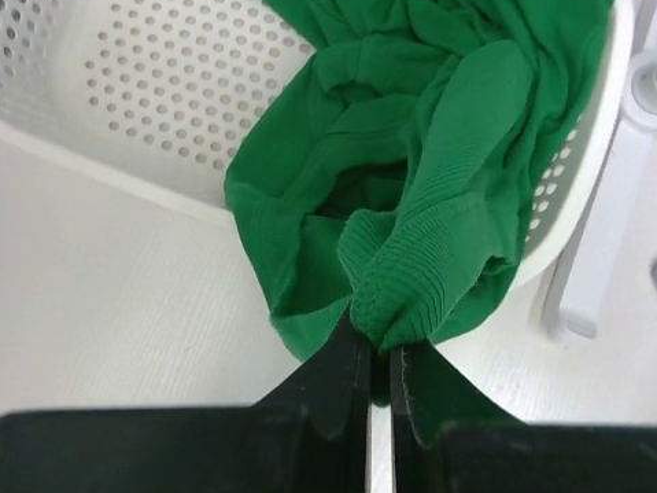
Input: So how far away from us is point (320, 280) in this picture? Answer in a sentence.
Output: Along the camera's viewing axis, point (320, 280) is 255 millimeters out.
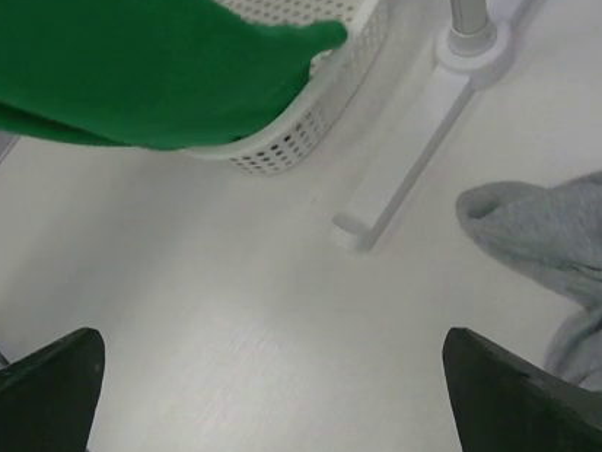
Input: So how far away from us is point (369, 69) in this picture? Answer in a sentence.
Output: Along the camera's viewing axis, point (369, 69) is 496 millimeters out.
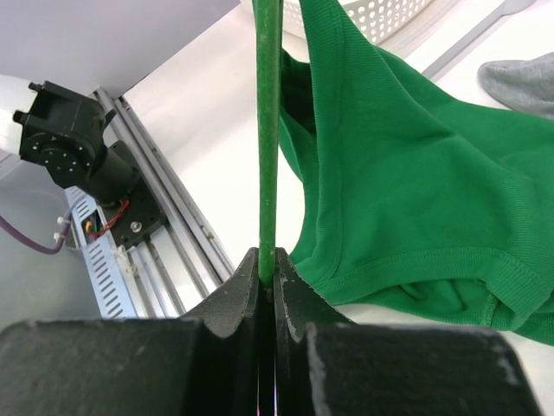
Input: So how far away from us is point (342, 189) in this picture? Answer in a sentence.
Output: Along the camera's viewing axis, point (342, 189) is 282 millimeters out.
